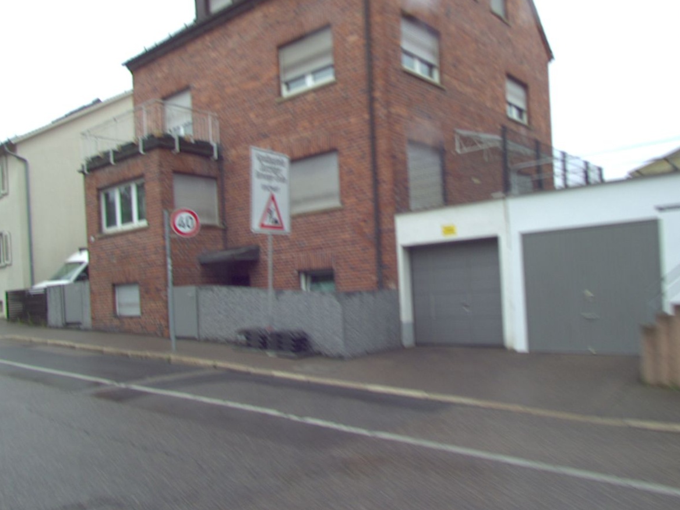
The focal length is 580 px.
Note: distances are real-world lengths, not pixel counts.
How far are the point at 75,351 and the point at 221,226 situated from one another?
4902 mm

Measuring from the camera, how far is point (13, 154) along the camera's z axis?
848 inches

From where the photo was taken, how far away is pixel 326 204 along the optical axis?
14.0 meters

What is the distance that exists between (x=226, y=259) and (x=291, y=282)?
175 cm

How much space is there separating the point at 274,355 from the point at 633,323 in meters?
6.35

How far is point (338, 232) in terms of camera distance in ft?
44.3

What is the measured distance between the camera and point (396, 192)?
1261cm

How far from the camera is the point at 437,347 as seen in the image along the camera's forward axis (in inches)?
475

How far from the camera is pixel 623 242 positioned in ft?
31.8

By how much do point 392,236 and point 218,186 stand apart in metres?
5.92

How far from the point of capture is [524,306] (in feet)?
35.2

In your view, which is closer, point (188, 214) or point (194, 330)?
point (188, 214)

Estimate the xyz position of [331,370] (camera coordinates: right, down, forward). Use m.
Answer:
(-0.15, 1.95, 9.93)

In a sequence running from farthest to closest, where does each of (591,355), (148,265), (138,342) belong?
1. (148,265)
2. (138,342)
3. (591,355)

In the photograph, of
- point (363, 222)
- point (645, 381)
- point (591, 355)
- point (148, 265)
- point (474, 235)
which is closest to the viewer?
point (645, 381)

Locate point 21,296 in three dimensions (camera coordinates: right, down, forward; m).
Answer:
(-11.17, 1.40, 20.04)

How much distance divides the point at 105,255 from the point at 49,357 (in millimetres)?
4379

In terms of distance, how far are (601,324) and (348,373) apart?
4345mm

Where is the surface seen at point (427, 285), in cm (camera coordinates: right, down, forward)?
(187, 63, 1244)

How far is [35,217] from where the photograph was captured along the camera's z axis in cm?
2199

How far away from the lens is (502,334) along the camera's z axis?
11375mm

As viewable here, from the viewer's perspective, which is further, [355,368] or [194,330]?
[194,330]
